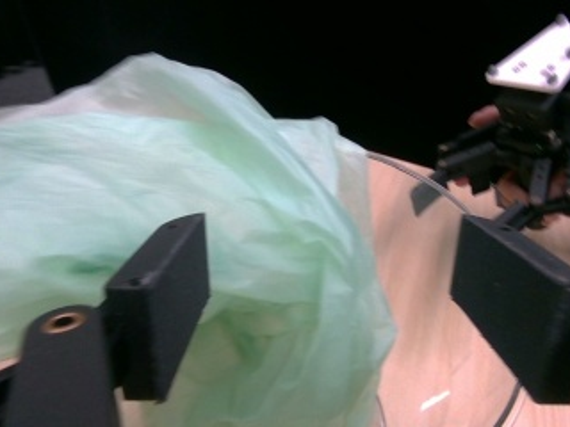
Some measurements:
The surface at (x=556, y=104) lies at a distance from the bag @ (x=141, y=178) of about 28.2 centimeters.
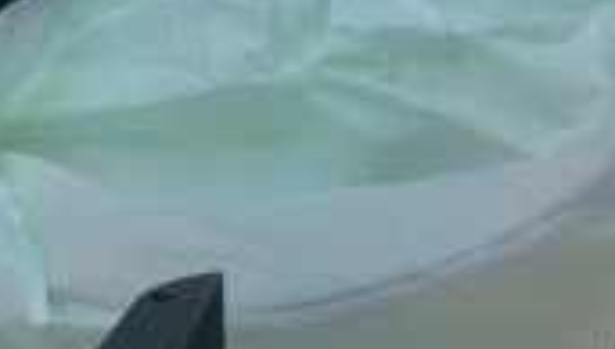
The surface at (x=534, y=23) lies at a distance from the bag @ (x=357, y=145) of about 4.4 centimeters.
